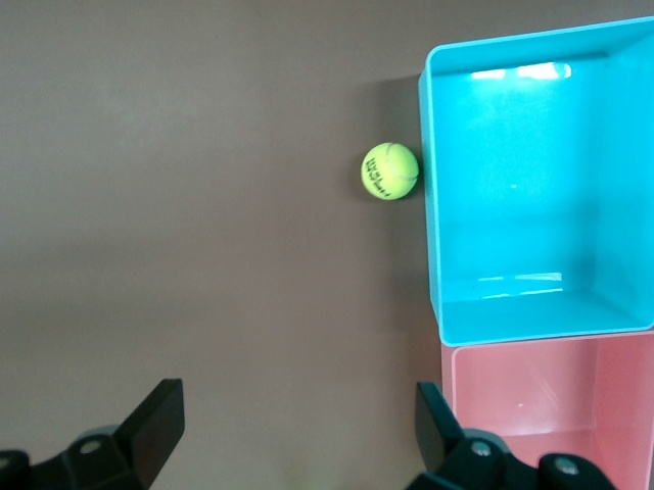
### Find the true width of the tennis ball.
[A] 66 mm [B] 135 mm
A

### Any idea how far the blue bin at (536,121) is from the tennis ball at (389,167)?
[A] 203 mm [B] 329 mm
A

